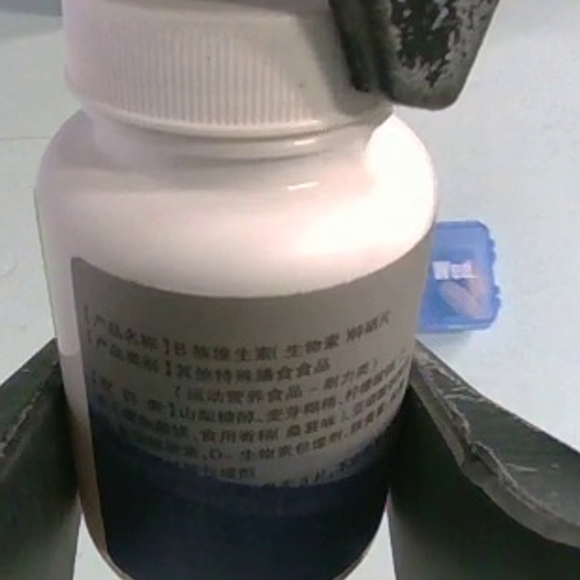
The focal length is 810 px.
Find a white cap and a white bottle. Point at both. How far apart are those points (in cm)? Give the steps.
White cap: pixel (196, 8), depth ≈ 7.7 cm
White bottle: pixel (239, 177), depth ≈ 8.4 cm
Difference in the image plane ≈ 1.6 cm
Depth difference = 8.4 − 7.7 = 0.7 cm
Distance = √(difference in the image plane² + depth difference²) = √(1.6² + 0.7²) = 1.7 cm
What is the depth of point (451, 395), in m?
0.11
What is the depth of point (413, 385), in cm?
11.7
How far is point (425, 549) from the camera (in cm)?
11.3
